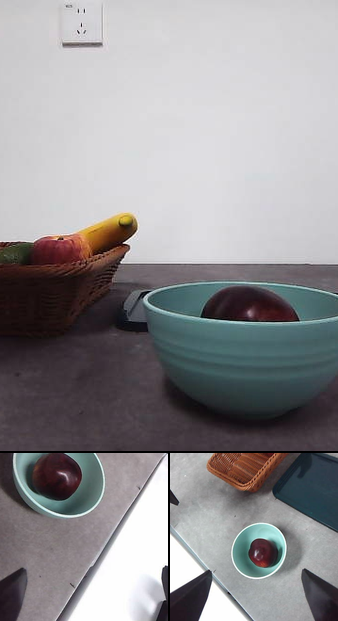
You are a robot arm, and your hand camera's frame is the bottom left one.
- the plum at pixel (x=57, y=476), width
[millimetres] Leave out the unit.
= 59
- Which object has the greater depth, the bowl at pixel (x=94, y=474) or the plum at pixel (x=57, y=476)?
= bowl
